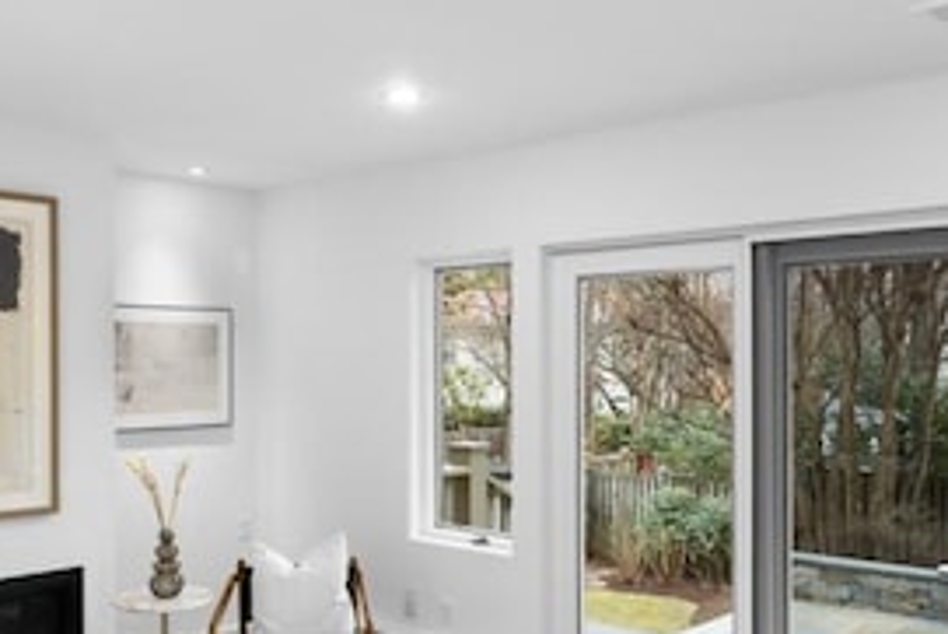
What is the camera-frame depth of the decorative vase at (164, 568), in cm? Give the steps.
Edge pixels: (172, 529), (157, 599)
Real size across the line of sight: about 30.0 cm
Apparent size = sqrt((172 - 157)^2 + (599 - 529)^2) = 72 px
Focal length: about 1060 px
Depth = focal length * real size / apparent size = 1060 * 30.0 / 72 = 441.7 cm
